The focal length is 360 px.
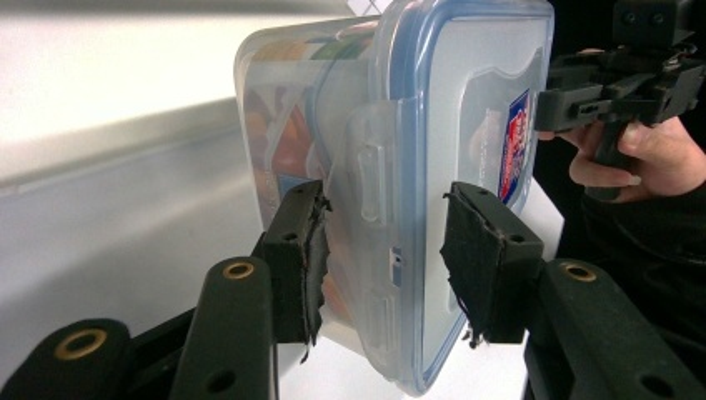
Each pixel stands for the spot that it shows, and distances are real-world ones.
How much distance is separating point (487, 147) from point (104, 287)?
0.183 meters

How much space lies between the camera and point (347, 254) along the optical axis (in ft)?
0.389

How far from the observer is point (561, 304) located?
63 millimetres

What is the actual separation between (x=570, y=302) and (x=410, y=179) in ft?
0.145

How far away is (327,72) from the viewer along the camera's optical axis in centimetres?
9.8

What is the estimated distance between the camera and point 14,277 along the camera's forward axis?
13.3 cm

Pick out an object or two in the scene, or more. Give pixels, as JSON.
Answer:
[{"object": "box", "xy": [450, 109]}]

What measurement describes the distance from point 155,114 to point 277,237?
0.149 metres

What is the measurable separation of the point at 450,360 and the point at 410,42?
0.222m

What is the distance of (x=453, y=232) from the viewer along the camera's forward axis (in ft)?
0.327

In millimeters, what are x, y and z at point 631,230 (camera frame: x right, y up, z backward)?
(251, -27, -323)

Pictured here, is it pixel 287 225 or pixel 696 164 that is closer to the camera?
pixel 287 225

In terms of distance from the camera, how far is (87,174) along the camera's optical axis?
166mm

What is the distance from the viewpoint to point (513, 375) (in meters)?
0.274

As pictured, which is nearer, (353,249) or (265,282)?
(265,282)

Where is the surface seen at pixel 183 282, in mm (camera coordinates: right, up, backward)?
(-79, -38, -168)

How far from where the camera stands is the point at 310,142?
4.50 inches

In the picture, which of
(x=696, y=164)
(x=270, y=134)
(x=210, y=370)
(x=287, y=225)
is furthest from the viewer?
(x=696, y=164)
